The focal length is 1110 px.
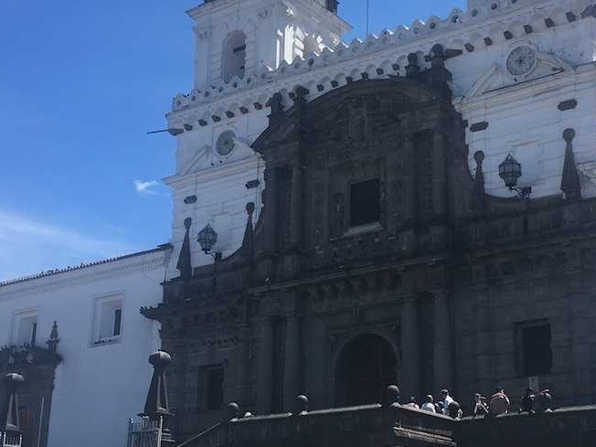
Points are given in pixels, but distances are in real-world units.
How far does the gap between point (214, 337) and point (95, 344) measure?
22.0 ft

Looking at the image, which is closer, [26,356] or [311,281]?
[311,281]

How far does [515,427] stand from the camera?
86.7ft

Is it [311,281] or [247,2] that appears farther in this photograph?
[247,2]

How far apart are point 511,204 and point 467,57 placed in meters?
5.61

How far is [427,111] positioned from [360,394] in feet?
30.1

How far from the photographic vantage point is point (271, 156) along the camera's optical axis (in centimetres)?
3893

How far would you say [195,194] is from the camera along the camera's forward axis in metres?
41.6

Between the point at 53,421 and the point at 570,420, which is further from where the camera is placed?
the point at 53,421

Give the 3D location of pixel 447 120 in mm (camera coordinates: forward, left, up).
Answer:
(35070, -4749, 3284)

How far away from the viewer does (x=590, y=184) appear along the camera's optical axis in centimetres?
3147

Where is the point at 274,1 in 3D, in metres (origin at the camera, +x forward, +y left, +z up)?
(42.66, 0.89, 8.52)

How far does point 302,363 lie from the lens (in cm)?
3577

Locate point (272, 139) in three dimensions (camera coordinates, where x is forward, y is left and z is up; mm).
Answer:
(38948, 867, 2940)

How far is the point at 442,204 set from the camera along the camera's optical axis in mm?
33985

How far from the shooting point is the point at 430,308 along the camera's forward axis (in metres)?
33.5

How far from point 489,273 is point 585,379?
4480mm

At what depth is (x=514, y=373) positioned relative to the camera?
1232 inches

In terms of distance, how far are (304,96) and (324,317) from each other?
804 cm

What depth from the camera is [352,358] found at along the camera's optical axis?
35434 mm

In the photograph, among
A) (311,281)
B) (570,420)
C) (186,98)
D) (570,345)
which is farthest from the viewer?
(186,98)

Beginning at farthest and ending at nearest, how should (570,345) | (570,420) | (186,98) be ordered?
(186,98) > (570,345) > (570,420)

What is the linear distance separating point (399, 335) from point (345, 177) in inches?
237
